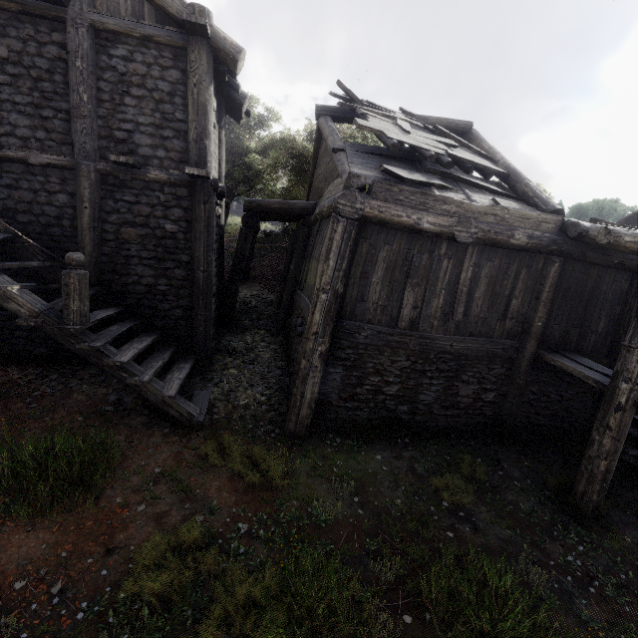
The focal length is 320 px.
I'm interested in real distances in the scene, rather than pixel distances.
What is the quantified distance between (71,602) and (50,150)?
831 cm

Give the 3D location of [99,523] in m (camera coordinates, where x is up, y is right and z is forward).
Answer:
(-2.84, -3.04, 4.42)

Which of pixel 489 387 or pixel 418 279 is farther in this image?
pixel 489 387

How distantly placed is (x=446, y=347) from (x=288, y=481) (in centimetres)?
430

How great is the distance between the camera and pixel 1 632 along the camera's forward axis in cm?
317

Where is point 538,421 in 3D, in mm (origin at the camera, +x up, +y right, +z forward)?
(-2555, 5496, 7977)

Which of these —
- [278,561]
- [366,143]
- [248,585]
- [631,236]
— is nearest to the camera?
[248,585]

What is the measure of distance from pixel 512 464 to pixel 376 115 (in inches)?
352

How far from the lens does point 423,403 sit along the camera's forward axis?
7.38m

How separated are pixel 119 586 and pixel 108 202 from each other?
7.34 meters

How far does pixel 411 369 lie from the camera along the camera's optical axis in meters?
7.12

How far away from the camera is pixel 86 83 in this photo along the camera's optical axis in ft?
22.2

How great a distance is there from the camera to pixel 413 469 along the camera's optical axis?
21.0 ft

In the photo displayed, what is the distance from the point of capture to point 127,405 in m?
6.94

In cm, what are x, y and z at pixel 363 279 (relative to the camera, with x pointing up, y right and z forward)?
(82, 92, 662)

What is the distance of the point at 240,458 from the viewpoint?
5750 mm

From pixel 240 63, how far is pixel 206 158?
232 cm

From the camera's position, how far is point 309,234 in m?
10.6

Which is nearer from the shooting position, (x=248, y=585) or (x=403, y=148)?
(x=248, y=585)

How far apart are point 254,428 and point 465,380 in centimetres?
488

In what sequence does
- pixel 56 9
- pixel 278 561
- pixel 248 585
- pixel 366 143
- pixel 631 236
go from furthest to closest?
1. pixel 366 143
2. pixel 56 9
3. pixel 631 236
4. pixel 278 561
5. pixel 248 585

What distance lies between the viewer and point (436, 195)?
21.3 ft

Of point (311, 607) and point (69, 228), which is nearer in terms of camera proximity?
point (311, 607)
